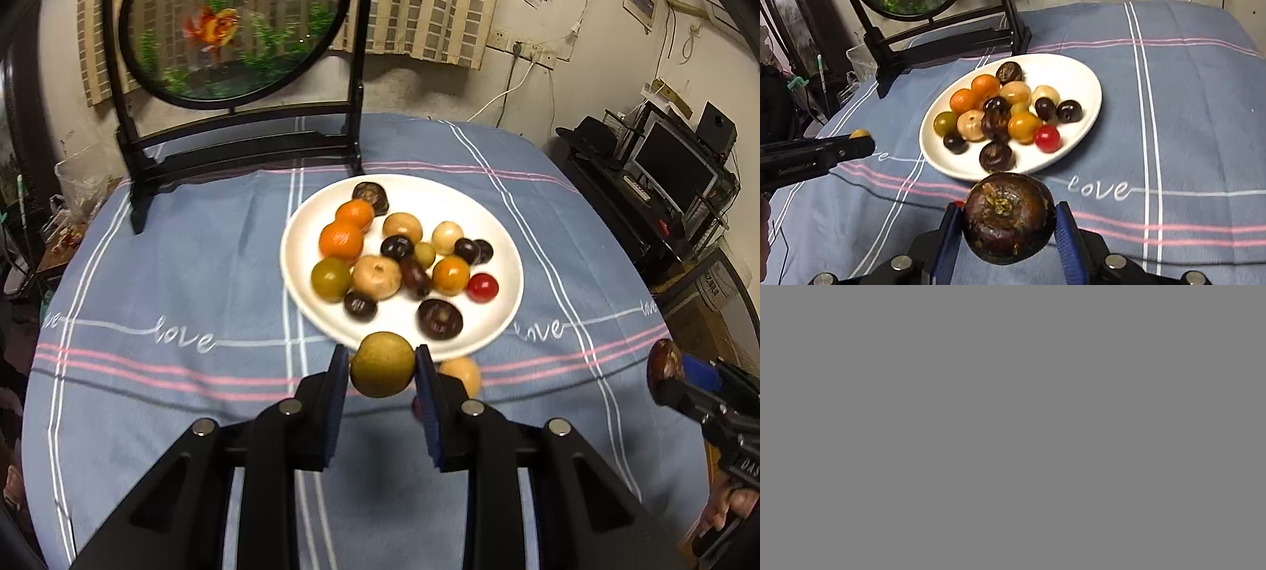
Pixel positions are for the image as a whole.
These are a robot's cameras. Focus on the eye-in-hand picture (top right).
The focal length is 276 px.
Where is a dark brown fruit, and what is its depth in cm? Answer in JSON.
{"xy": [1009, 224], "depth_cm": 10.9}
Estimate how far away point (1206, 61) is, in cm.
32.7
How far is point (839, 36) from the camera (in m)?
1.378
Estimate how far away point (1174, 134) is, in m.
0.274
